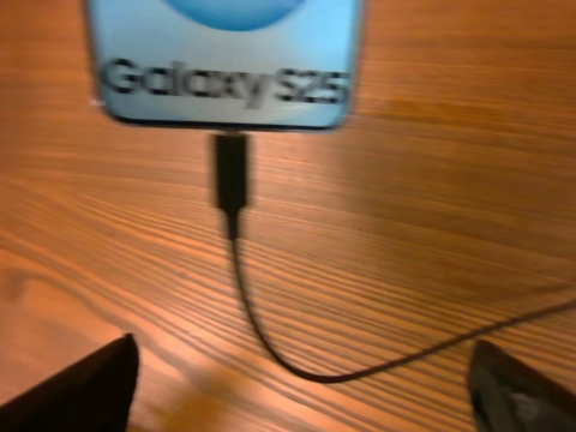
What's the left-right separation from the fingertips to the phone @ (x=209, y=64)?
Left: 24 millimetres
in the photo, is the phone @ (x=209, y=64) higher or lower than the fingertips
Higher
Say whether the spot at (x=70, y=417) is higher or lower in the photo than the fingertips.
Lower
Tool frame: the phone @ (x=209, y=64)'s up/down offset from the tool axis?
Up: 65 millimetres
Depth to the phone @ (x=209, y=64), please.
Roughly 98 millimetres
